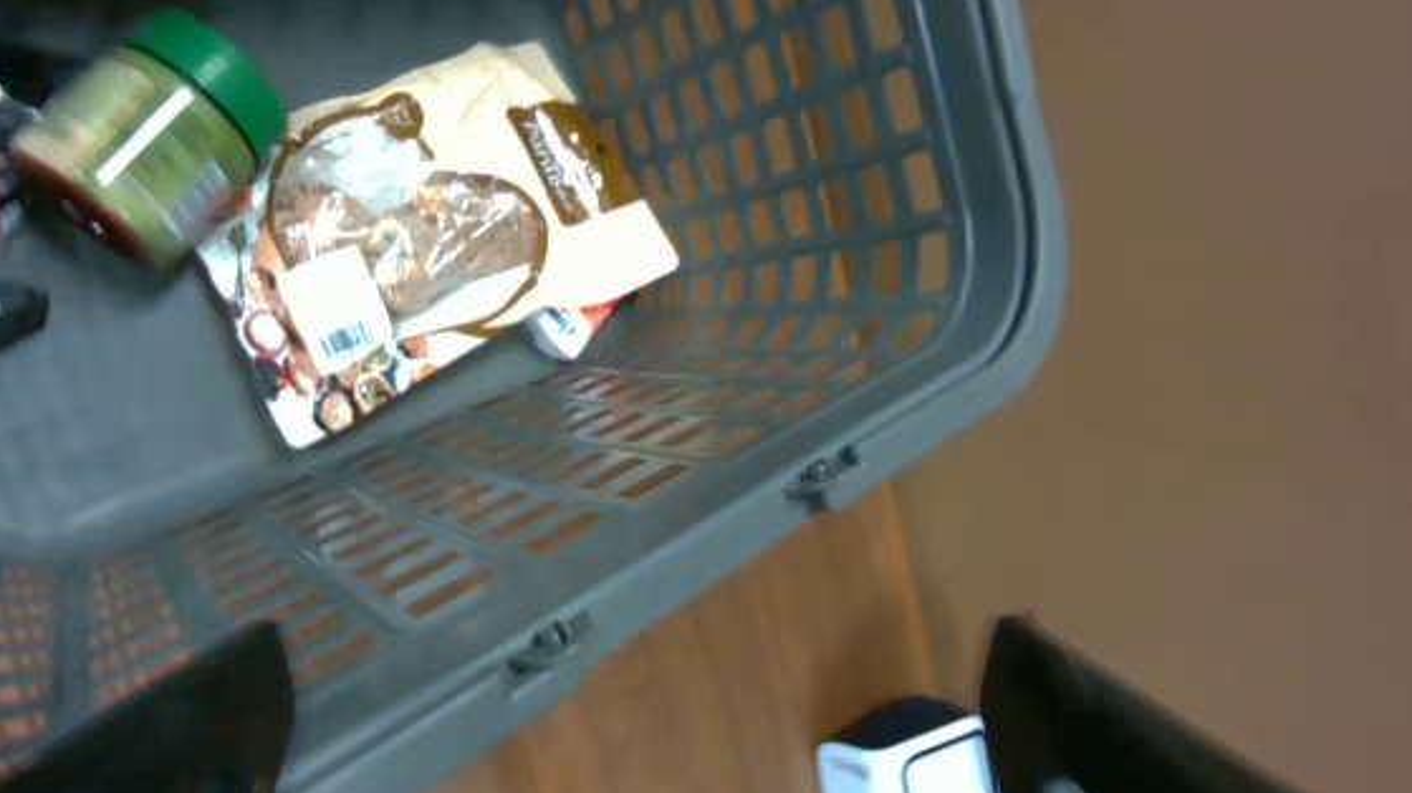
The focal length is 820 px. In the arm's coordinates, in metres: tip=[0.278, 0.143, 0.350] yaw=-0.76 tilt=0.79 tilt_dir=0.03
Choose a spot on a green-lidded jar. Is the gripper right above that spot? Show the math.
Green-lidded jar: pixel (150, 132)
Spot straight below the gripper: (215, 486)
Error right in the image ≈ -0.036 m
Error up in the image ≈ 0.137 m
Image right, in the arm's axes = (cos(yaw), sin(yaw)) = (cos(-0.76), sin(-0.76)) = (0.725, -0.689)
Image up, in the arm's axes = (-sin(yaw), cos(yaw)) = (0.689, 0.725)
Move = error right × image right + error up × image up = -0.036 × (0.725, -0.689) + 0.137 × (0.689, 0.725) = (0.068, 0.124) m
Target = tip + move = (0.278, 0.143) + (0.068, 0.124) = (0.346, 0.267) m
Length of the move = √(0.068² + 0.124²) = 0.141 m
Lined up (within 0.02 m)? 0.141 ≥ 0.02, so no
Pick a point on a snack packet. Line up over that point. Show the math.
Snack packet: pixel (425, 236)
Spot straight below the gripper: (215, 486)
Error right in the image ≈ 0.086 m
Error up in the image ≈ 0.122 m
Image right, in the arm's axes = (cos(yaw), sin(yaw)) = (cos(-0.76), sin(-0.76)) = (0.725, -0.689)
Image up, in the arm's axes = (-sin(yaw), cos(yaw)) = (0.689, 0.725)
Move = error right × image right + error up × image up = 0.086 × (0.725, -0.689) + 0.122 × (0.689, 0.725) = (0.146, 0.029) m
Target = tip + move = (0.278, 0.143) + (0.146, 0.029) = (0.424, 0.172) m
Length of the move = √(0.146² + 0.029²) = 0.149 m
Lined up to begin with (within 0.02 m)? 0.149 ≥ 0.02, so no
